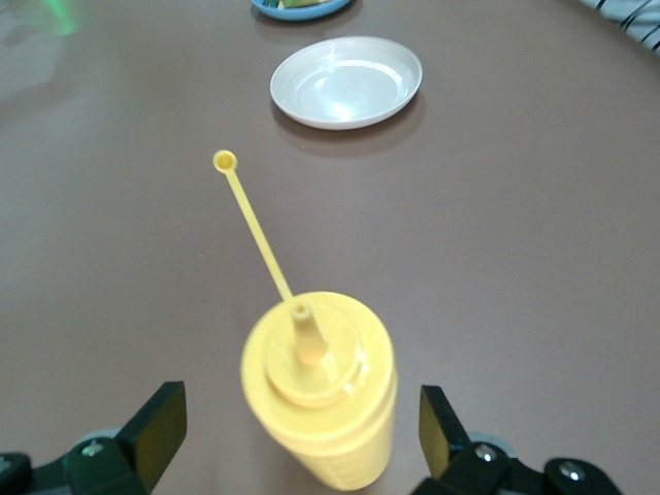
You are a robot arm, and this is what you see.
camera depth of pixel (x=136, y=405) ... 32.0 cm
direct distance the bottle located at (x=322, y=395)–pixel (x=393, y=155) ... 36.3 cm
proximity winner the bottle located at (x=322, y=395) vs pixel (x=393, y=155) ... the bottle located at (x=322, y=395)
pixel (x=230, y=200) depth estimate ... 44.3 cm
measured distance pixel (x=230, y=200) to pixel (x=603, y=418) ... 38.7 cm
